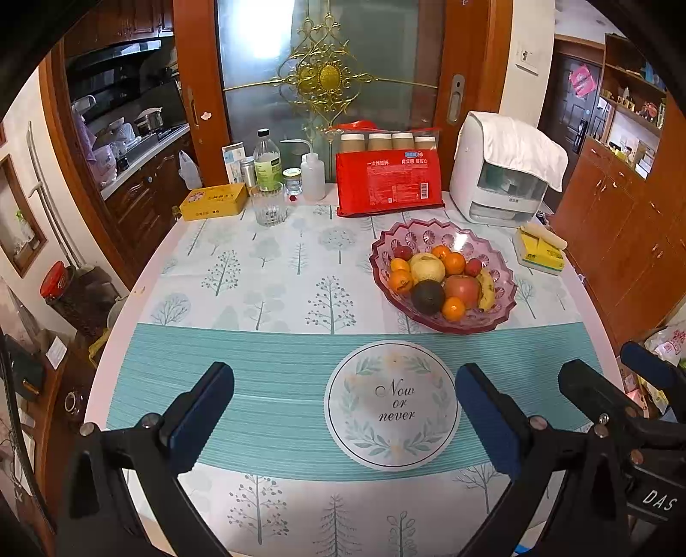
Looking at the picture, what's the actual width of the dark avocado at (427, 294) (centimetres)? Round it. 5 centimetres
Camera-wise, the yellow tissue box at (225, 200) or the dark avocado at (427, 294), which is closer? the dark avocado
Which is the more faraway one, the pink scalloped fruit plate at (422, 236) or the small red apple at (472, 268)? the pink scalloped fruit plate
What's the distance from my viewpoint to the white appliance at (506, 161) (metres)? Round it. 0.46 metres
